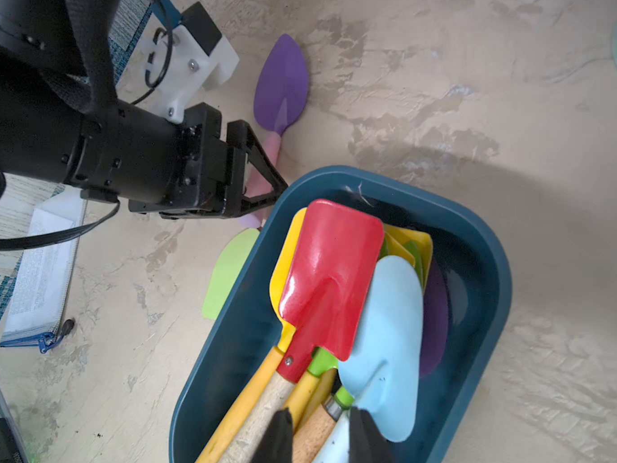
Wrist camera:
Input: What side-to-side motion aligns the claw with the purple shovel @ (283, 81)?
A: right: 0.043 metres
B: left: 0.043 metres
Output: B: left: 0.043 metres
Input: how about the purple shovel @ (283, 81), up or down from the gripper axis in the gripper cam?
A: down
B: up
Output: B: up
Input: In the approach direction, what's the distance between the fingertips and the purple shovel @ (283, 81)?
A: 1.457 metres
B: 3.054 metres
C: 0.695 metres
D: 0.332 metres
Output: D: 0.332 metres
